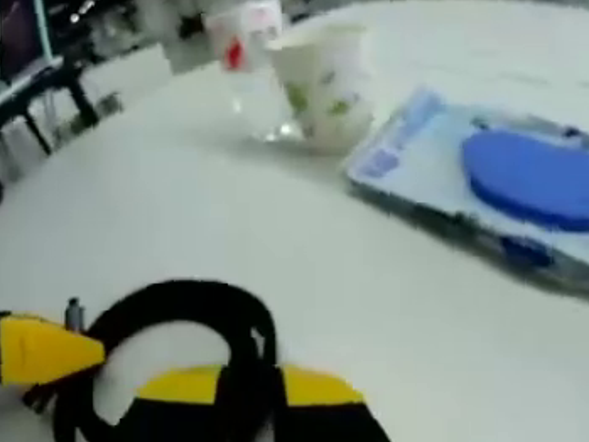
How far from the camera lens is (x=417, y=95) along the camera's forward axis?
0.735 feet

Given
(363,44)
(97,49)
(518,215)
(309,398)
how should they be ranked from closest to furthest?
1. (309,398)
2. (518,215)
3. (363,44)
4. (97,49)

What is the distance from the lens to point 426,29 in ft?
1.663

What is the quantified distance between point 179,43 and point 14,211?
5.232 meters

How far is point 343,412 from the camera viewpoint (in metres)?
0.078

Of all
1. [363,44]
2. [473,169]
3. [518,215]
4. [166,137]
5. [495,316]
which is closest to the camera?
[495,316]

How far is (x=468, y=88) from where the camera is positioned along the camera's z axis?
0.285m

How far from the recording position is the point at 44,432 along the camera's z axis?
11.6 cm

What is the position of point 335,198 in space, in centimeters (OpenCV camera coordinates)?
(2.4, -1.3, 20.6)

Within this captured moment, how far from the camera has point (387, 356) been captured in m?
0.122

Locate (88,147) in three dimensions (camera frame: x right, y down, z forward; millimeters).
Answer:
(-309, -111, 468)

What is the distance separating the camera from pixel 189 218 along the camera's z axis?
23.0 cm

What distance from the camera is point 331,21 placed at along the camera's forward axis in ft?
2.516

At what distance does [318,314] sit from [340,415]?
0.227 ft

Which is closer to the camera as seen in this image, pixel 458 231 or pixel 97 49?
pixel 458 231

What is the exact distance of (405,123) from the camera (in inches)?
8.39

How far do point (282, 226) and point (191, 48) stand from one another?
5263 mm

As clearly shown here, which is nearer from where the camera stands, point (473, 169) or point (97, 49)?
point (473, 169)

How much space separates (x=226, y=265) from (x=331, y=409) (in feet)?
0.379

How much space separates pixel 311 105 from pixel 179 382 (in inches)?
7.22

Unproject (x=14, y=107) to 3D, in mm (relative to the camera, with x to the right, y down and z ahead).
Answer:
(-512, -212, 487)

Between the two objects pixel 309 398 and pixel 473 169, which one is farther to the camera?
pixel 473 169

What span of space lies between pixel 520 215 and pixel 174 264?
18.4 cm
